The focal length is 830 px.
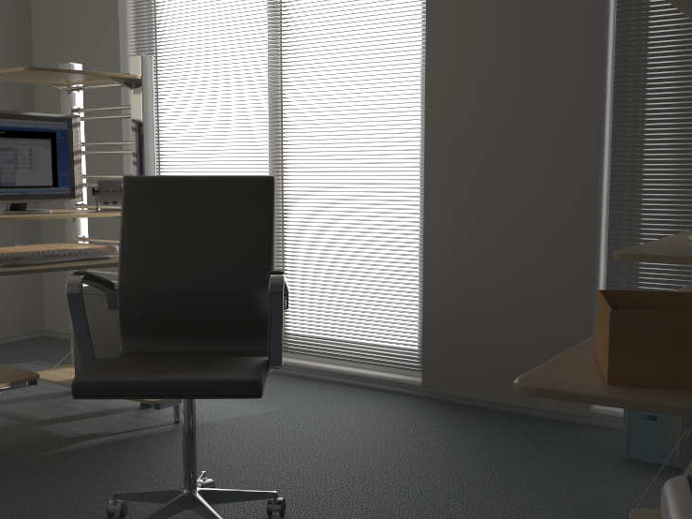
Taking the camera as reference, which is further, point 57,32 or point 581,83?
point 57,32

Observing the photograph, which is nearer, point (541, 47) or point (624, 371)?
point (624, 371)

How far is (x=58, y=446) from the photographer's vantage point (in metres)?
3.21

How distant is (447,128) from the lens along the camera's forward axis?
376cm

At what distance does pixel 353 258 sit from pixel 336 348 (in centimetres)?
47

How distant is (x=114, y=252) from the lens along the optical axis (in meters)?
3.30

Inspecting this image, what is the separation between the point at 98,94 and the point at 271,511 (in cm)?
324

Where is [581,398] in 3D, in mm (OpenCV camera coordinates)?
(346, 204, 1221)

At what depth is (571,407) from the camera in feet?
11.7

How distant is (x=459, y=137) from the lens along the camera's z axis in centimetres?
373

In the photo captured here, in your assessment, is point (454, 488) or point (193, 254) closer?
point (193, 254)

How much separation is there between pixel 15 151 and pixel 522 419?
2.40 metres

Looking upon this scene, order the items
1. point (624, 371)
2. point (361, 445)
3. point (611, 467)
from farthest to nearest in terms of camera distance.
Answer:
point (361, 445) > point (611, 467) > point (624, 371)

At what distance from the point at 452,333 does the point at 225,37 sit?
2.03 metres

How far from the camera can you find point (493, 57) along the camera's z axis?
3.61 metres

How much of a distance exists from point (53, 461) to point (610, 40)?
274 centimetres

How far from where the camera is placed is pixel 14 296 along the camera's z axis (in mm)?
5251

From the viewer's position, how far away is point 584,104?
11.2 feet

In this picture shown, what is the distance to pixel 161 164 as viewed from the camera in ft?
15.9

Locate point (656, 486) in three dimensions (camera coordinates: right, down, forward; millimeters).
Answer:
(1051, 768, 2811)

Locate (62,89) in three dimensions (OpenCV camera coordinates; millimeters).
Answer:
(-1302, -780, 3806)

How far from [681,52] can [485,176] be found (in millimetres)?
915

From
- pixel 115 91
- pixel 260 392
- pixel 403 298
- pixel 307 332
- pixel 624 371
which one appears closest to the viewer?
pixel 624 371
